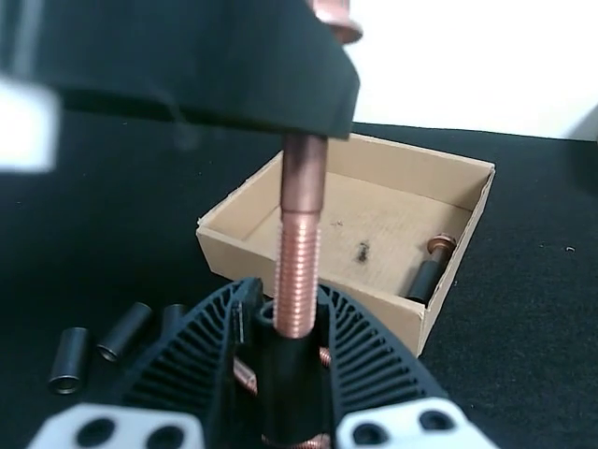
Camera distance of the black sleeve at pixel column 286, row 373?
The black sleeve at pixel column 286, row 373 sits about 11.4 centimetres away.
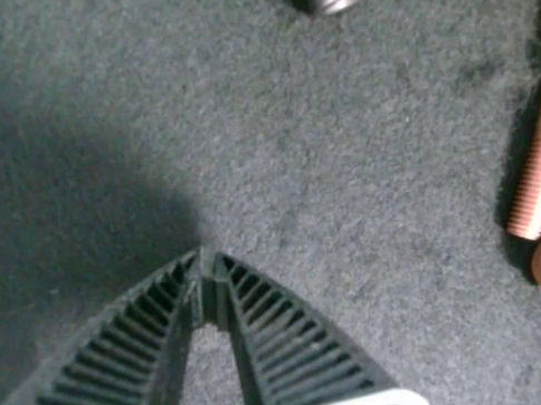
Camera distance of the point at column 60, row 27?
The point at column 60, row 27 sits about 13.0 centimetres away.
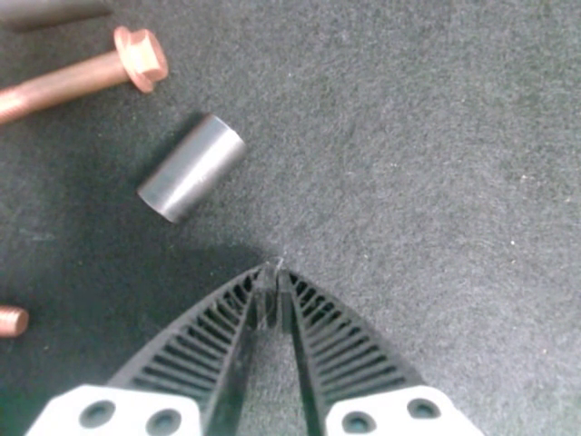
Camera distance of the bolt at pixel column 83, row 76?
The bolt at pixel column 83, row 76 sits about 13.6 centimetres away.
